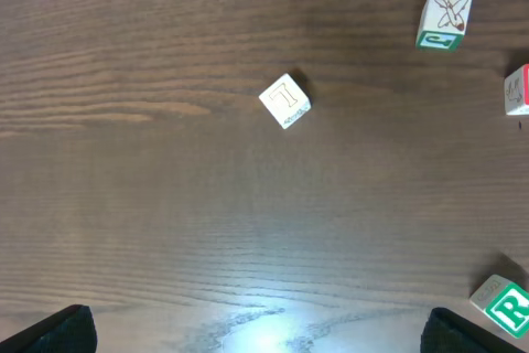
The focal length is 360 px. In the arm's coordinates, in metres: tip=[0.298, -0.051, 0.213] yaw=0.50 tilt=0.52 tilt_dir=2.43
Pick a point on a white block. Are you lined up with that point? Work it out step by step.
White block: pixel (444, 17)
Spot straight below the gripper: (304, 245)
Gap right in the picture ≈ 0.105 m
Gap up in the picture ≈ 0.174 m
Picture right, in the arm's axes = (cos(yaw), sin(yaw)) = (cos(0.50), sin(0.50)) = (0.878, 0.479)
Picture up, in the arm's axes = (-sin(yaw), cos(yaw)) = (-0.479, 0.878)
Move = gap right * picture right + gap up * picture up = 0.105 * (0.878, 0.479) + 0.174 * (-0.479, 0.878) = (0.009, 0.203) m
Goal = tip + move = (0.298, -0.051) + (0.009, 0.203) = (0.307, 0.152) m
Length of the move = sqrt(0.009^2 + 0.203^2) = 0.203 m
Lined up (within 0.02 m)? 0.203 >= 0.02, so no
